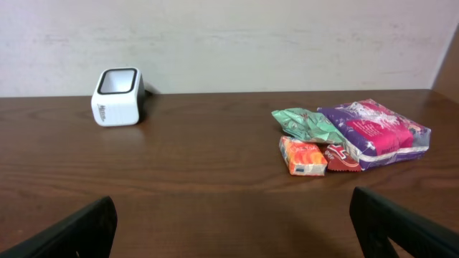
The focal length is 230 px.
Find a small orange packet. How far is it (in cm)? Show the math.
Location: (303, 157)
Endpoints: (282, 153), (326, 166)
Size in the image = sqrt((326 - 282)^2 + (166 - 153)^2) = 46 px
Actual size ≈ 6.6 cm
Depth = focal length * actual size / size in the image = 230 * 6.6 / 46 = 33.0 cm
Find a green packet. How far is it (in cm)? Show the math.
Location: (308, 124)
Endpoints: (274, 117), (343, 135)
Size in the image = sqrt((343 - 274)^2 + (135 - 117)^2) = 71 px
Actual size ≈ 11.2 cm
Depth = focal length * actual size / size in the image = 230 * 11.2 / 71 = 36.3 cm
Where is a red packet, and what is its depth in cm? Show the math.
Location: (343, 159)
Endpoints: (343, 170), (344, 148)
Size in the image = sqrt((344 - 343)^2 + (170 - 148)^2) = 22 px
Actual size ≈ 3.3 cm
Depth = focal length * actual size / size in the image = 230 * 3.3 / 22 = 34.5 cm
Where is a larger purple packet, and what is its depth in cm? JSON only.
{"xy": [373, 132], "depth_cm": 33.9}
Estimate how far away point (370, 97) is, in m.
0.580
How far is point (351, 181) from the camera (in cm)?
33.6
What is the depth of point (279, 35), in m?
0.542
